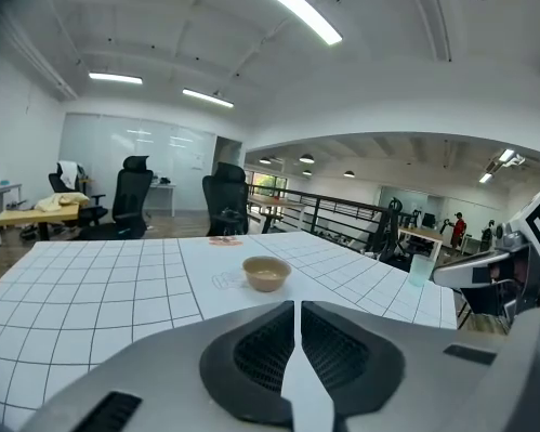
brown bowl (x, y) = 266,272
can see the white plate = Nope
